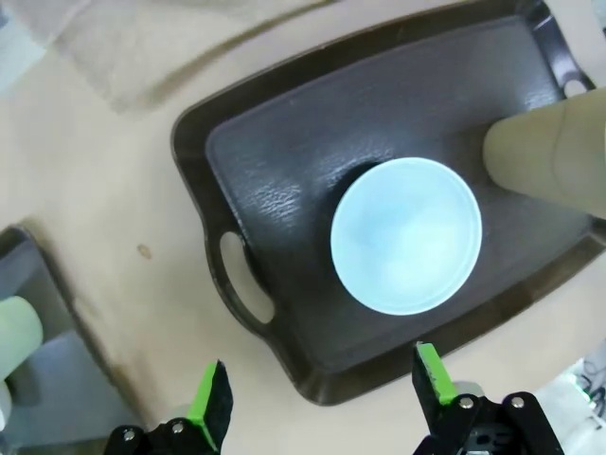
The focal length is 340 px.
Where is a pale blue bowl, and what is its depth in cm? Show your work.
Pixel: (406, 236)
Edge pixels: (406, 157), (406, 315)
Apparent span = 315 − 157 = 158 px
Real span ≈ 12.2 cm
Depth = focal length × real span ÷ apparent span = 340 × 12.2 ÷ 158 = 26.3 cm
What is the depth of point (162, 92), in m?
0.25
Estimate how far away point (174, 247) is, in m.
0.28
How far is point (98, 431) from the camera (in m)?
0.30
